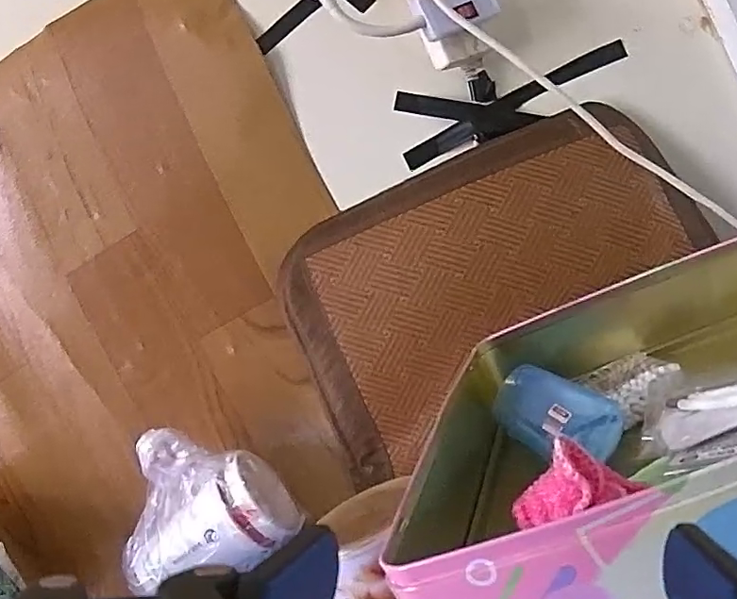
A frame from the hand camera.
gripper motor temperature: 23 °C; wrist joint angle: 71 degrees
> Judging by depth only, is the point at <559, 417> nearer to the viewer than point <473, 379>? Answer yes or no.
yes
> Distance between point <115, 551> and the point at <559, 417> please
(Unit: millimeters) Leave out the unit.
517
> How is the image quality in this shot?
It is bright enough to make out the main objects, but the picture is a little soft and grainy.
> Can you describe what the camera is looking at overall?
The view is tilted, looking down at a wood-patterned surface with a brown textured mat and an open pastel-coloured tin holding a few small items. A plastic-wrapped white item sits at the lower left, and a white power adapter or plug with cables and strips of black tape are near the top.
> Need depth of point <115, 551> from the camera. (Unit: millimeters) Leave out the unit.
685
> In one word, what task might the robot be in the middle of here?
Sorting
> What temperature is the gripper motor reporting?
The gripper motor is reporting 23 °C.
